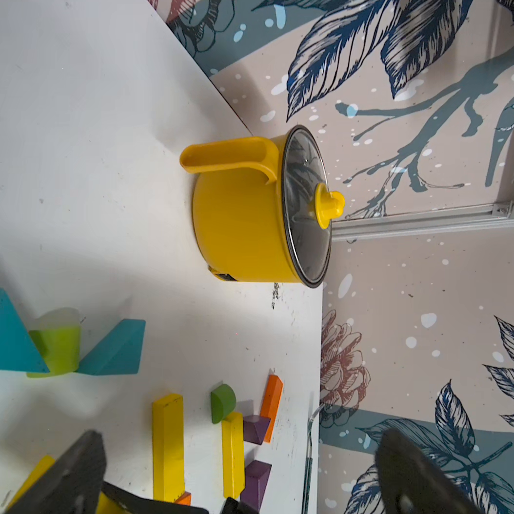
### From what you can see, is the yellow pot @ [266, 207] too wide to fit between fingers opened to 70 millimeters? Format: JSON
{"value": true}

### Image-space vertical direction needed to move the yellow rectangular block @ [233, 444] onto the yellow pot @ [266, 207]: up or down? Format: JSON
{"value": "up"}

